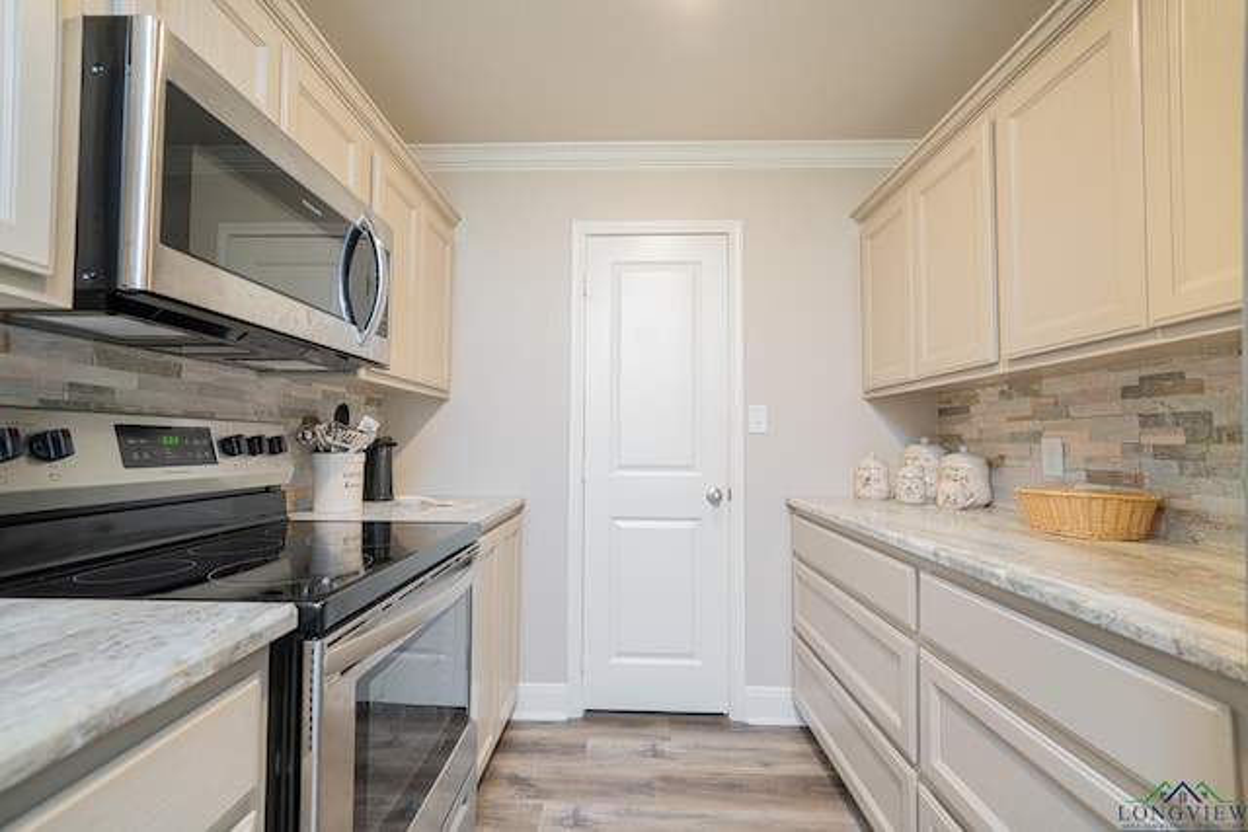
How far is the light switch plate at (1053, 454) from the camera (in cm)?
170.8
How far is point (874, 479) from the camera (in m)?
2.238
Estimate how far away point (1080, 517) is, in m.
1.286
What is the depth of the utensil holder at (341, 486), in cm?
177.2
